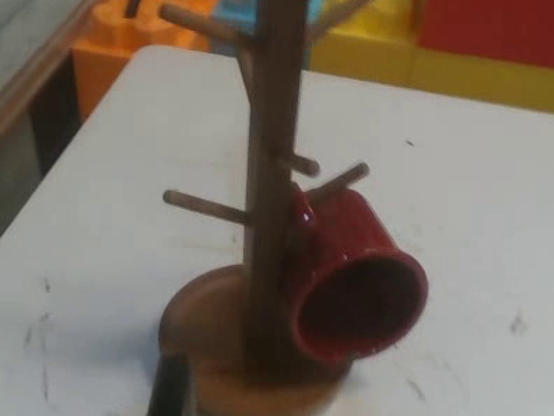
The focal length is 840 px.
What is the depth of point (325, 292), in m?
0.652
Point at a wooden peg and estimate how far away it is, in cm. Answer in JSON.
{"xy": [175, 198], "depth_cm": 54.0}
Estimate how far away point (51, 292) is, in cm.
69.5
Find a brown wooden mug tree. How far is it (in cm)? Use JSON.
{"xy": [225, 320], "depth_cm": 65.7}
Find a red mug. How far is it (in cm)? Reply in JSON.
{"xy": [356, 292], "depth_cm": 64.7}
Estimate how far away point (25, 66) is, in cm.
104.2
